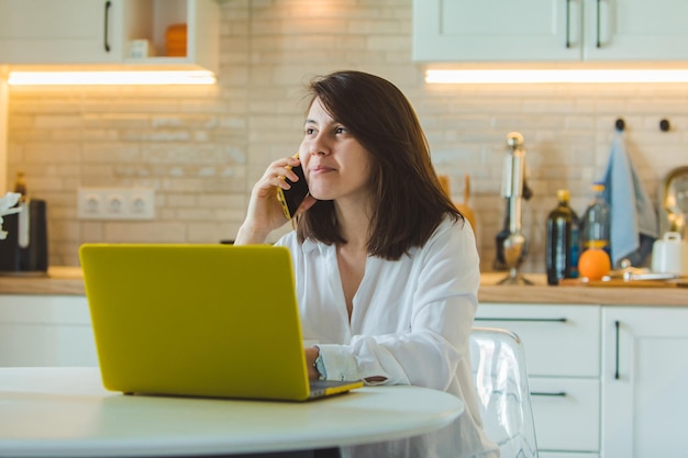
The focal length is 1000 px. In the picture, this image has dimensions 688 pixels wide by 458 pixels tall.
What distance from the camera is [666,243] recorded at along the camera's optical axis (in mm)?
3303

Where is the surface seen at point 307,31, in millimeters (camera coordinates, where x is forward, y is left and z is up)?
(3730, 137, 734)

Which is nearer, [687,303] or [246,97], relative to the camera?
[687,303]

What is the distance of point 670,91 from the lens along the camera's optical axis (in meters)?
3.56

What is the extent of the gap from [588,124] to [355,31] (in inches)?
35.9

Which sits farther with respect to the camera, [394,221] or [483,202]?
[483,202]

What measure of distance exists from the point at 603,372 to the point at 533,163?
92 cm

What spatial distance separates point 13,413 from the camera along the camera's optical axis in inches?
50.4

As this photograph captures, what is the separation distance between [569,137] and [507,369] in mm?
1824

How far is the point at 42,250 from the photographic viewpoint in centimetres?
347

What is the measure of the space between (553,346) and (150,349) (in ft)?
6.11

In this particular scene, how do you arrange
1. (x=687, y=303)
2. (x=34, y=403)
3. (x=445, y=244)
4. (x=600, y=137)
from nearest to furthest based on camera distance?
1. (x=34, y=403)
2. (x=445, y=244)
3. (x=687, y=303)
4. (x=600, y=137)

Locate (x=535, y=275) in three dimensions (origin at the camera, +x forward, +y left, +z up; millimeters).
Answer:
(3572, -682, -164)

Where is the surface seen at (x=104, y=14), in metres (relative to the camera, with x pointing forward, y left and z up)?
(3.49, 0.83, 0.74)

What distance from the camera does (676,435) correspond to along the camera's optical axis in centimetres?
297

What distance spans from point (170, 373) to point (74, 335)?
190 centimetres

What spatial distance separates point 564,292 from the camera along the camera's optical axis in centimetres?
300

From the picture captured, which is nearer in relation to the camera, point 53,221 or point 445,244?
point 445,244

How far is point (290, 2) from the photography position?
12.3 ft

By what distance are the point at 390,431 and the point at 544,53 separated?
237cm

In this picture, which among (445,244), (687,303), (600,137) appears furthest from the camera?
(600,137)

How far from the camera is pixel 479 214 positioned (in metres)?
3.64

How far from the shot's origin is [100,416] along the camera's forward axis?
125 cm
